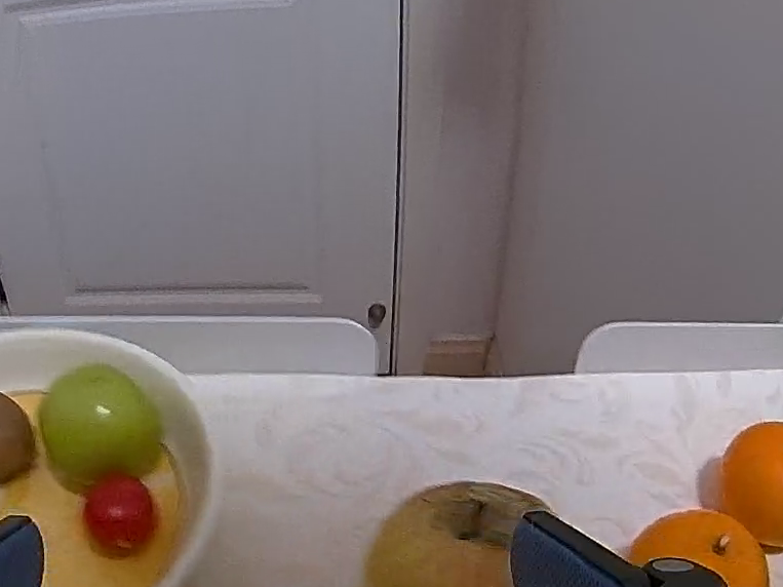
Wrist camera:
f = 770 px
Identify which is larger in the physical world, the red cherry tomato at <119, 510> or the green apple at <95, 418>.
green apple
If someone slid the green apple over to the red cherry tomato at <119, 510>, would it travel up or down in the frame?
down
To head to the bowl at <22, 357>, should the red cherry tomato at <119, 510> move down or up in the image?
up
